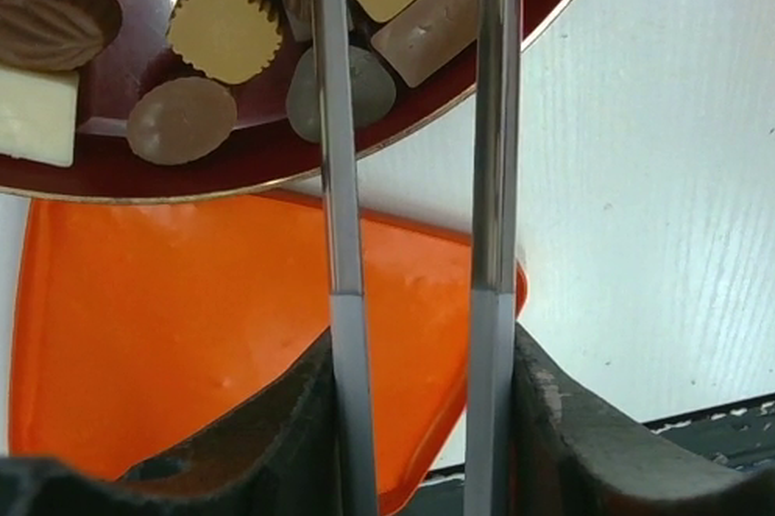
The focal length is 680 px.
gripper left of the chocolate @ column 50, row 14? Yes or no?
no
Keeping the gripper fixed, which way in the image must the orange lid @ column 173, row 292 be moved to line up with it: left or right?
right
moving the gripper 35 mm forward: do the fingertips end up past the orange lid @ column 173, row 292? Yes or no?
no
